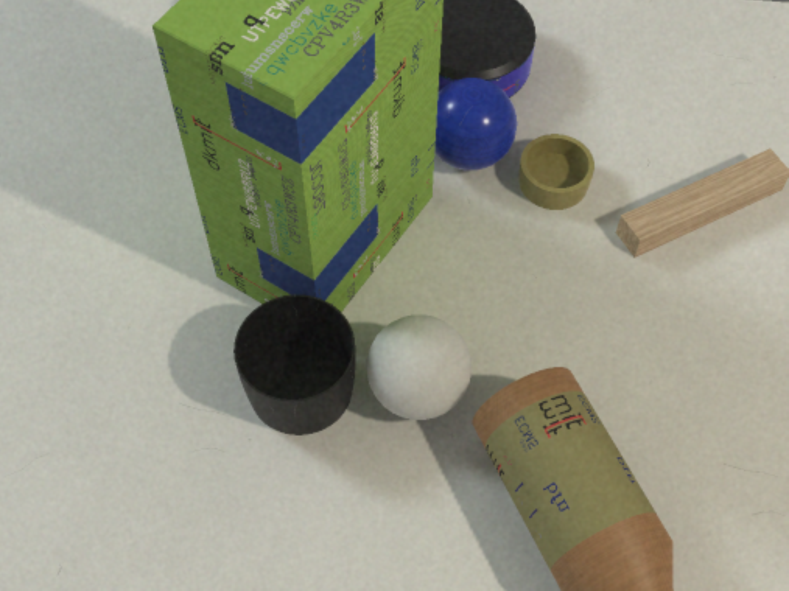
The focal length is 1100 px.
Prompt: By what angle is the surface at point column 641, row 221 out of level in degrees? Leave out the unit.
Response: 0

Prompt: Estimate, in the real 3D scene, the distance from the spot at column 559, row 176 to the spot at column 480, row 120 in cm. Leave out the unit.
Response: 7.1

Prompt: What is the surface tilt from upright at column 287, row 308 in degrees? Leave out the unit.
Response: 1

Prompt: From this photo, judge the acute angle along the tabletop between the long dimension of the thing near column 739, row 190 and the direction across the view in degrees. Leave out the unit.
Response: 27

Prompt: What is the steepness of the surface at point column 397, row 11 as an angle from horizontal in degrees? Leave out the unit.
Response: 90

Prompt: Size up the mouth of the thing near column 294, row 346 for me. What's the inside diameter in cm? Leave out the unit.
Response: 6.1

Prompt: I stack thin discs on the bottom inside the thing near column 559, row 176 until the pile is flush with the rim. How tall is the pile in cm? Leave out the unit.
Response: 1.5

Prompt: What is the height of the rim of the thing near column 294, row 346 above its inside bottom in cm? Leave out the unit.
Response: 4.5

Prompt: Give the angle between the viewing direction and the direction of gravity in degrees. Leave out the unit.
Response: 31

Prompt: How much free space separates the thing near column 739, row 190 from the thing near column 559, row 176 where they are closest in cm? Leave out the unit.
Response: 2.9

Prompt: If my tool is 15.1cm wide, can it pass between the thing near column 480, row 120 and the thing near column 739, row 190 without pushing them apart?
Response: no

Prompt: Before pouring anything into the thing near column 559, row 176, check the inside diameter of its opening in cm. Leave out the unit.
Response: 3.9

